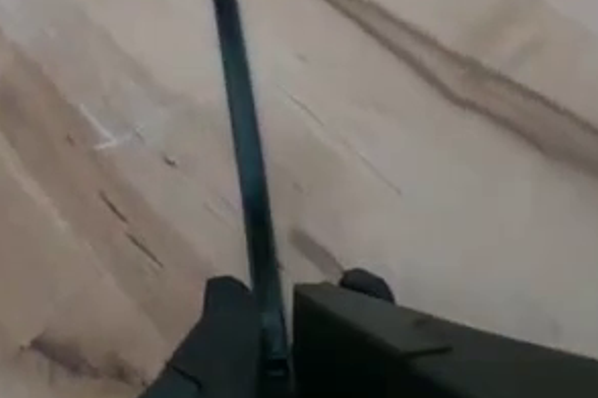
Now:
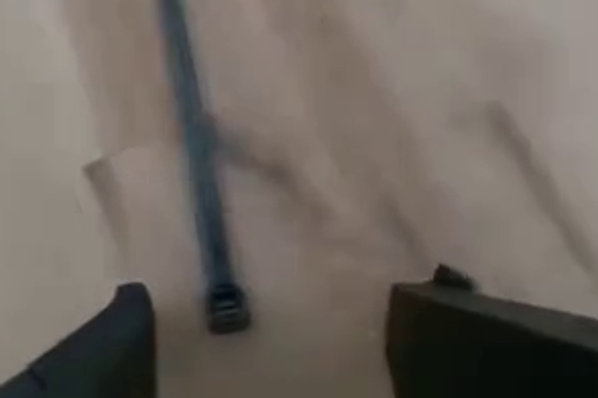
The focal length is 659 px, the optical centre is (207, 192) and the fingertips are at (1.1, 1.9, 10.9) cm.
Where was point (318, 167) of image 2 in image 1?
[150, 349]
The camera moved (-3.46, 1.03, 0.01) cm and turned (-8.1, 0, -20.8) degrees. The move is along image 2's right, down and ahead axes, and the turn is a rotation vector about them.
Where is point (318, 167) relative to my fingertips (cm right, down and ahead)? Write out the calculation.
Same point in image 1: (150, 349)
Lens distortion: small
Without the rotation = (150, 349) rotated by (8.1, 0, 20.8) degrees = (117, 226)
Parallax in x = 117 - 318 = -201 px
Pixels from centre = 117 - 207 = -90 px
Depth = (focal length * move right - pixels from centre * move ahead) / parallax = (659 * (-3.46) - (-90) * 0.01) / (-201) = (-2280.14 - (-0.9)) / (-201) = -2279.24 / (-201) = 11.3 cm
Right of the camera = (x - centre x) * depth / focal length = (318 - 207) * 11.3 / 659 = 1.9 cm
Down from the camera = (y - centre y) * depth / focal length = (167 - 192) * 11.3 / 659 = -0.4 cm
From the fingertips = (right, down, depth) - fingertips = (1.9, -0.4, 11.3) - (1.1, 1.9, 10.9) = (0.8, -2.3, 0.4) cm
Between the fingers? no
